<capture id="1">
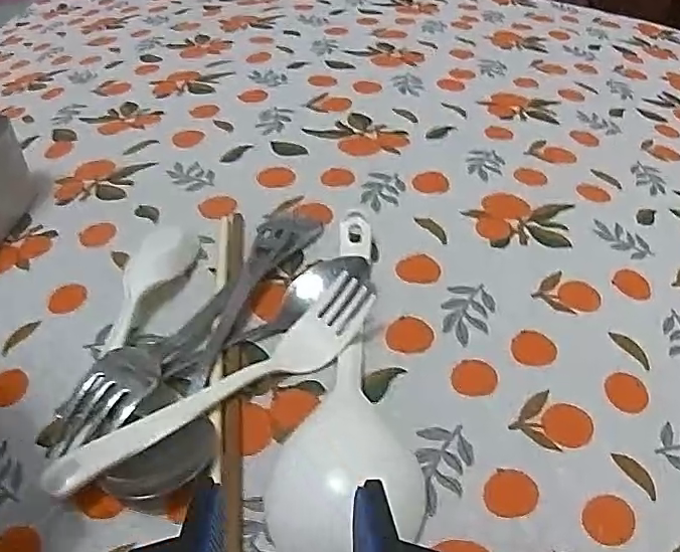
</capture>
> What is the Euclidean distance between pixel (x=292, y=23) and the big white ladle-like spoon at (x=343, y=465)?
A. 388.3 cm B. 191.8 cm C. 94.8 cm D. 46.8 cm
D.
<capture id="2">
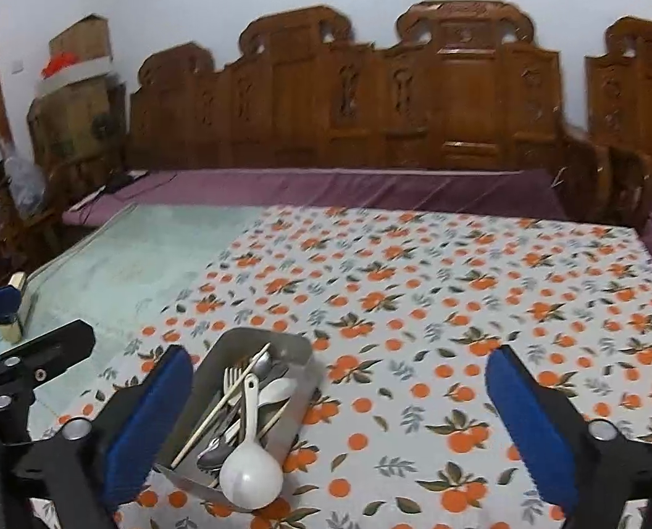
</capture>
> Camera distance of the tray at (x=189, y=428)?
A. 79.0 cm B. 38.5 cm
B.
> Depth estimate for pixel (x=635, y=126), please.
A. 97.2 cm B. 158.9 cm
A.
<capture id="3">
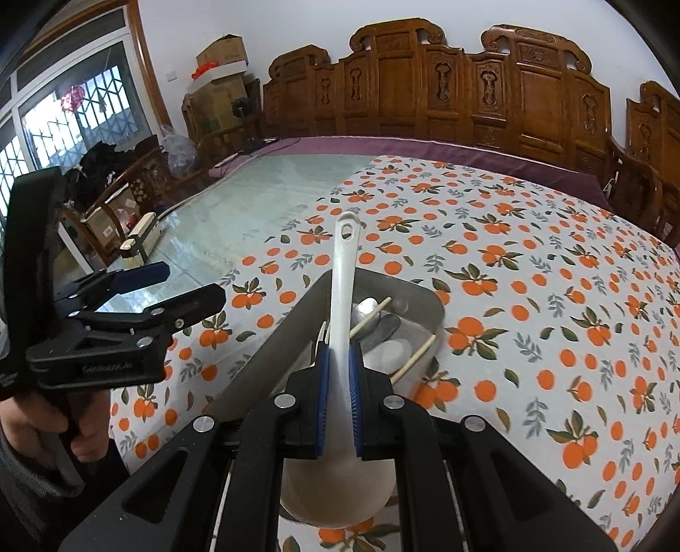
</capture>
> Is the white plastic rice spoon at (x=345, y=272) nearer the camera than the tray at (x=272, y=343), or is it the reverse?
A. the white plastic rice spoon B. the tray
A.
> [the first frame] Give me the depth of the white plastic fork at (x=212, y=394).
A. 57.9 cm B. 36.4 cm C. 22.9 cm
C.
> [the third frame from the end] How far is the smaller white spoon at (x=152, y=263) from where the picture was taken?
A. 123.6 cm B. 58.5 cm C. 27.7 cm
C.
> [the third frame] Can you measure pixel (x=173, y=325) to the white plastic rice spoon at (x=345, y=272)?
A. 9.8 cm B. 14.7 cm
A.
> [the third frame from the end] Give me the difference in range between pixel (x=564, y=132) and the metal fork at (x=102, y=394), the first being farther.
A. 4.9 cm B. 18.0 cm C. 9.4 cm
B.
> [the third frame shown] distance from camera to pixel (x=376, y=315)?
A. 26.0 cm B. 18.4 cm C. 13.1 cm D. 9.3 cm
A.
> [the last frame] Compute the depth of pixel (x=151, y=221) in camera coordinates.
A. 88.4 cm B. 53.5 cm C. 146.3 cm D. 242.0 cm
B.
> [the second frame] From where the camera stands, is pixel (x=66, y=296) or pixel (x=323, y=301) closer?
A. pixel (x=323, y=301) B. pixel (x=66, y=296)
A.
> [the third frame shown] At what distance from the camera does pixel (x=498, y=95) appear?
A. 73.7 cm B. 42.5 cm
A.
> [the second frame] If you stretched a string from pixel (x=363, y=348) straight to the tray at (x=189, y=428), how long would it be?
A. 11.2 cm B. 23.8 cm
B.
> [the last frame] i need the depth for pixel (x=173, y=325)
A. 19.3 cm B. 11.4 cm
B.
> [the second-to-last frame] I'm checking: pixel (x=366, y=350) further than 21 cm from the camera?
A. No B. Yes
B.
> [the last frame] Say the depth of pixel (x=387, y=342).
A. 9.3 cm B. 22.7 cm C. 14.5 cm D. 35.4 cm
B.
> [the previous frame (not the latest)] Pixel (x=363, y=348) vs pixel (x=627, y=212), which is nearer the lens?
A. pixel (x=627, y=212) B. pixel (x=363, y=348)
B.
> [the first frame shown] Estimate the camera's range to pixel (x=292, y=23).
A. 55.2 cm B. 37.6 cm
A.
